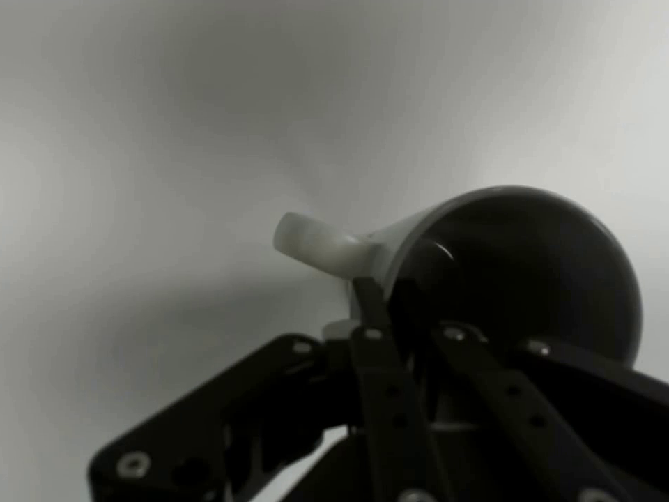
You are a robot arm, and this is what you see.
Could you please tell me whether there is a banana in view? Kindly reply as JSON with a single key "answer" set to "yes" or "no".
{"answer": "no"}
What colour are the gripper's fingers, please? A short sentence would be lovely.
The gripper's fingers are black.
Tell me how far into the scene the point at (206, 107) sits, measured from the camera.
Approximately 271mm.
Compare the cup at pixel (521, 279) with the point at (43, 323): which one is closer to the camera?
the cup at pixel (521, 279)
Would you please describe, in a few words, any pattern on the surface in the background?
Plain, with soft shadows
